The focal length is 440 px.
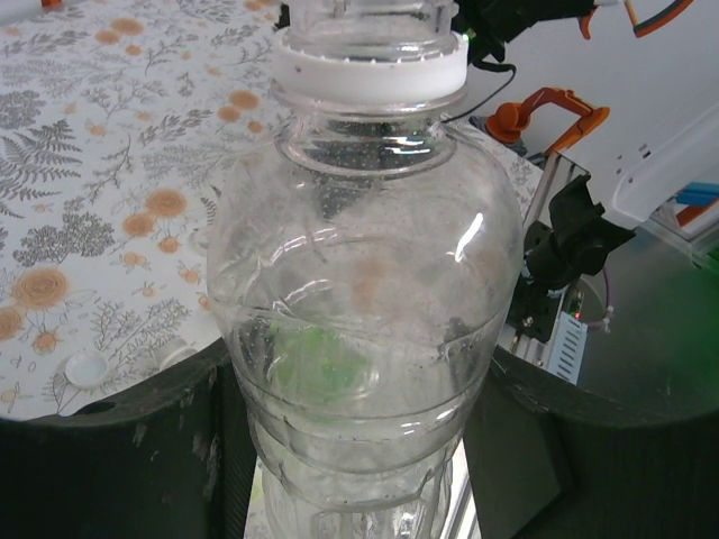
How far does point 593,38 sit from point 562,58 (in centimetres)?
4.9

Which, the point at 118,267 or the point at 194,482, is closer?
the point at 194,482

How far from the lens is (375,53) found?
64mm

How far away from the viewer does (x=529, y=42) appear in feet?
2.275

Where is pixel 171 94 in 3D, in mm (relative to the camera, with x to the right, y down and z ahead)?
(-242, -231, 575)

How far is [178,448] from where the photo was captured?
3.06 inches

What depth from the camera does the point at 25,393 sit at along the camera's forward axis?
0.345m

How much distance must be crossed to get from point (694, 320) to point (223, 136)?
725 mm

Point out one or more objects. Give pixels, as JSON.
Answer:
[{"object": "white plastic ring", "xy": [370, 69]}]

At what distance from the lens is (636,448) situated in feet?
0.148

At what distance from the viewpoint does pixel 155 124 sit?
0.540 metres

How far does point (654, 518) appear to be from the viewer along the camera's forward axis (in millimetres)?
47

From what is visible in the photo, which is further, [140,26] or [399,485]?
[140,26]

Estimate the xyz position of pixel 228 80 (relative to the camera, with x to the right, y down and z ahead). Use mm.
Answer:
(-181, -272, 626)

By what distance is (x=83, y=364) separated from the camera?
0.369m

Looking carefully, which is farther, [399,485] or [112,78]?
[112,78]

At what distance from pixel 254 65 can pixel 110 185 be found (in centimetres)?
31.0

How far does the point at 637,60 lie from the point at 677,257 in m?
0.325
